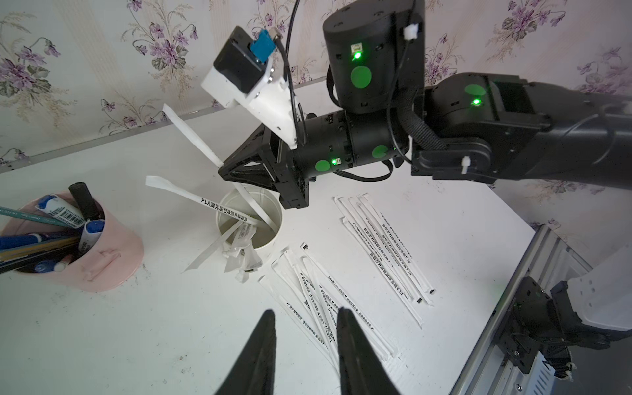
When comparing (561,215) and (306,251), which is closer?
(306,251)

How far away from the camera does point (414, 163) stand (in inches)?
7.36

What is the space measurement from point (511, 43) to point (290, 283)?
2.464ft

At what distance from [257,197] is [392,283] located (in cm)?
30.3

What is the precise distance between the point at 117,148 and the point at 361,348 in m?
0.55

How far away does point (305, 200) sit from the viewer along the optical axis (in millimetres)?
229

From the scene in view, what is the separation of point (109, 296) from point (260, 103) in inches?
14.01

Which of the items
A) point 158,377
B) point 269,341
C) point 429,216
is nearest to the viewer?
point 269,341

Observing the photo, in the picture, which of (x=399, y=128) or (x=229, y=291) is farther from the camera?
(x=229, y=291)

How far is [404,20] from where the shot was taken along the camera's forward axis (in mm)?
142

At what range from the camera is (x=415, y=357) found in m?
0.39

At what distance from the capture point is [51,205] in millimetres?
254

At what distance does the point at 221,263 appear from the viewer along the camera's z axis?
381 millimetres

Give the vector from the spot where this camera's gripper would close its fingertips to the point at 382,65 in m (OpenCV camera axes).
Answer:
(0.050, -0.137, 0.062)

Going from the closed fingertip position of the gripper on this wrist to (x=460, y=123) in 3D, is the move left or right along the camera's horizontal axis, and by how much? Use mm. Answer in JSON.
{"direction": "right", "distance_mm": 111}

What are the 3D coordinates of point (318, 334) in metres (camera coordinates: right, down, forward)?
(0.010, 0.215, 0.364)

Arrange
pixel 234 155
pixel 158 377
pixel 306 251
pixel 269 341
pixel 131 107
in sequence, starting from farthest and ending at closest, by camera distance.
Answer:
pixel 131 107, pixel 306 251, pixel 158 377, pixel 234 155, pixel 269 341

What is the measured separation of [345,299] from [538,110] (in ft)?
1.15

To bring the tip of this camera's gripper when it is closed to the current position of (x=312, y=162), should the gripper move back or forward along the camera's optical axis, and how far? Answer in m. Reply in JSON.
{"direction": "forward", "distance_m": 0.125}

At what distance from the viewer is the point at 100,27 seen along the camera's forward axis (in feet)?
1.15

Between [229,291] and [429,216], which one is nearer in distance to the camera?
[229,291]

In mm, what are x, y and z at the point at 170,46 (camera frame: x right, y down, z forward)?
(-272, -266, 424)

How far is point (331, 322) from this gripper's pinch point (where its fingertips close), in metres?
0.32

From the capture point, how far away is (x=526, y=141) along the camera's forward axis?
0.524 feet

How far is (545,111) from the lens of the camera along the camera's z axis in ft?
0.53

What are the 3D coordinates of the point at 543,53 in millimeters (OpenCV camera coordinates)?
(544, -311, 520)

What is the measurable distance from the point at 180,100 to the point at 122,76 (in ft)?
0.36
